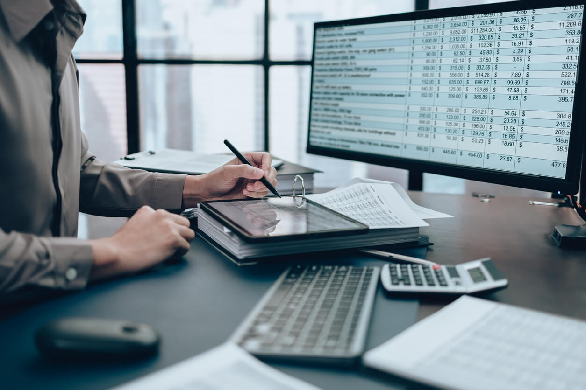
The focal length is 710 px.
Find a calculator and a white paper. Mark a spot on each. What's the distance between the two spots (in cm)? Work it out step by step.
Calculator: pixel (442, 278), depth ≈ 80.0 cm
White paper: pixel (179, 161), depth ≈ 131.4 cm
Offset in the image plane ≈ 41.1 cm
Depth offset = 131.4 − 80.0 = 51.4 cm
Distance = √(offset in the image plane² + depth offset²) = √(41.1² + 51.4²) = 65.8 cm
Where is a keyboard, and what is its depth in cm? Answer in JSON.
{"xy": [312, 316], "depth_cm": 70.7}
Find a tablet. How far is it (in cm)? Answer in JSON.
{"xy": [281, 219], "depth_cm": 92.2}
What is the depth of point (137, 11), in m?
1.755
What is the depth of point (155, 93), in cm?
181.1
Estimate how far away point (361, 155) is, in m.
1.191
